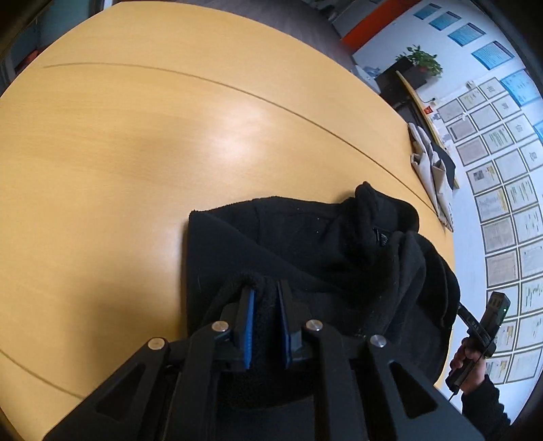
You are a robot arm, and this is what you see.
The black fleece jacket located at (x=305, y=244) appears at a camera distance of 19.4 centimetres.
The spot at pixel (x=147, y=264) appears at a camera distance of 14.5 centimetres.
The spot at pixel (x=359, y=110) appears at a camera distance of 38.1 centimetres.
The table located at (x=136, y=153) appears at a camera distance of 15.8 centimetres.
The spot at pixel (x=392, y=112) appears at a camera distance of 52.7 centimetres.
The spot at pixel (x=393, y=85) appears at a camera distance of 150.5 centimetres.
